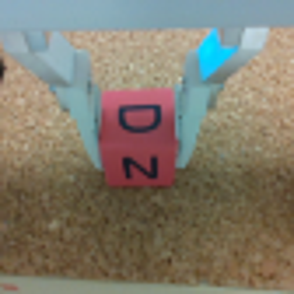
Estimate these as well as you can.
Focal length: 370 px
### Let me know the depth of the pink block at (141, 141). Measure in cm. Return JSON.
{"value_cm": 16}

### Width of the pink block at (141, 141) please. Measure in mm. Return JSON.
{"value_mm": 33}

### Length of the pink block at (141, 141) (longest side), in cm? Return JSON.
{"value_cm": 5}

